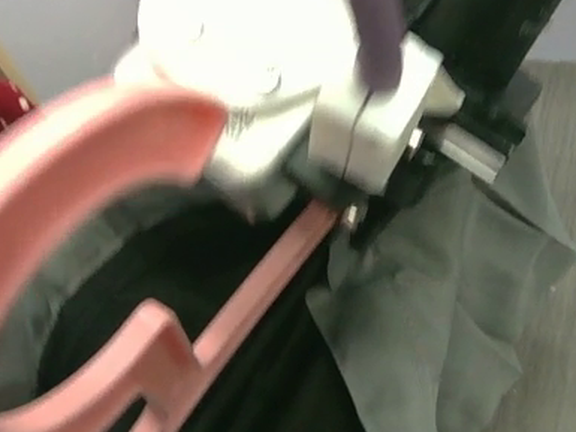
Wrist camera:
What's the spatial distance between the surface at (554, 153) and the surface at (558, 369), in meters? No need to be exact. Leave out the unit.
0.19

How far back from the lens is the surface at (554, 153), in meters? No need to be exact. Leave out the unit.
0.56

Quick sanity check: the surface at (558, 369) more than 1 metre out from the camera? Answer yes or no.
No.

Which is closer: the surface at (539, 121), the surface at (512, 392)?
surface at (512, 392)

